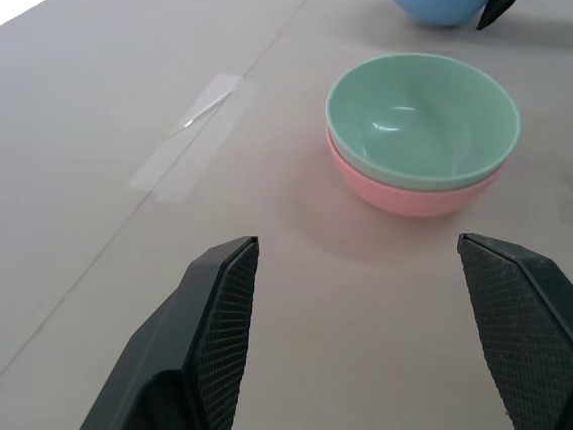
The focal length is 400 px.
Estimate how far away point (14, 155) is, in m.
0.375
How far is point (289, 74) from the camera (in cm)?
42.3
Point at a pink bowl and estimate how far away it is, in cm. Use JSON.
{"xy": [407, 202], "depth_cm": 25.5}
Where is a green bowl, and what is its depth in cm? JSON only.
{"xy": [420, 121], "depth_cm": 33.9}
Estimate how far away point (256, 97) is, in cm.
40.2
